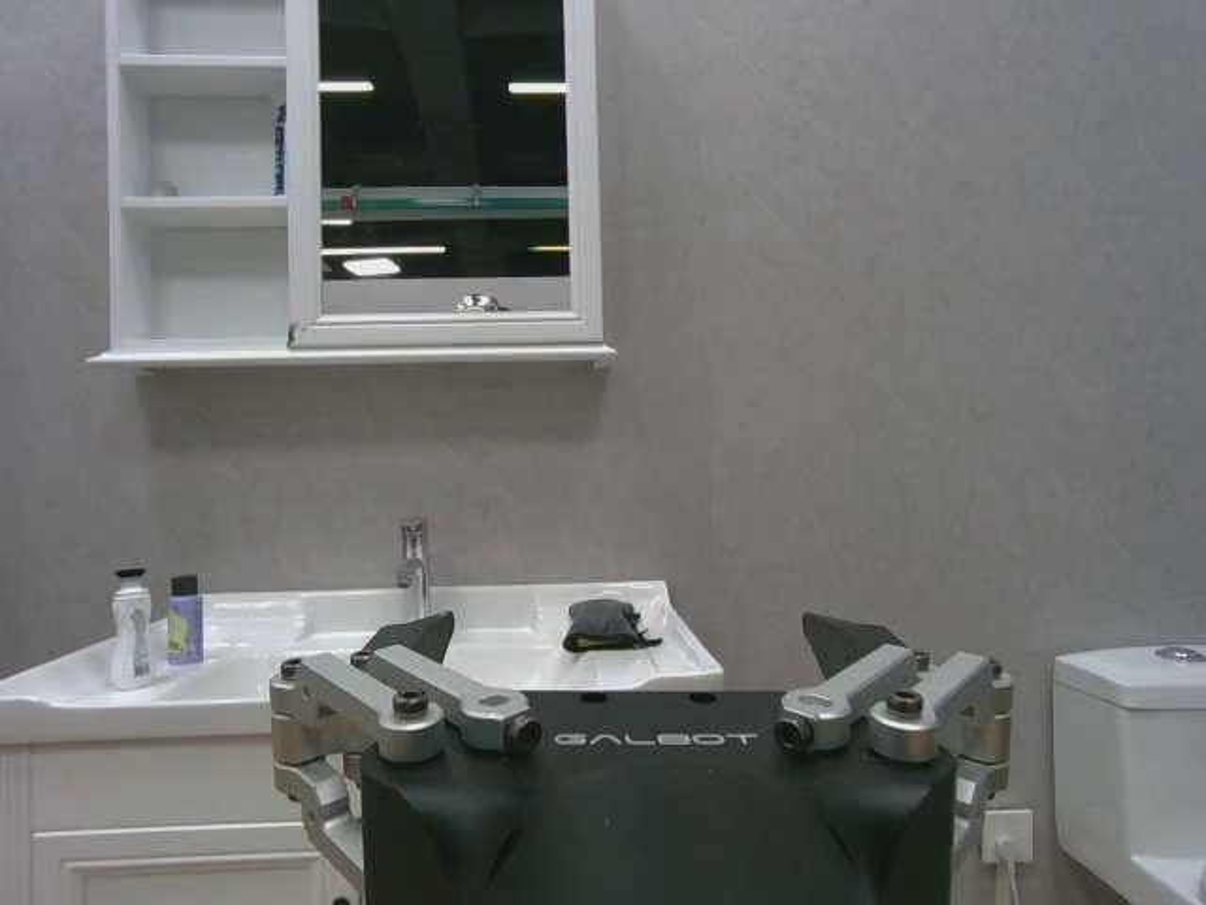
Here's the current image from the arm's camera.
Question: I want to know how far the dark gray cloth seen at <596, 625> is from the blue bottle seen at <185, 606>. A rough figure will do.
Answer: roughly 56 centimetres

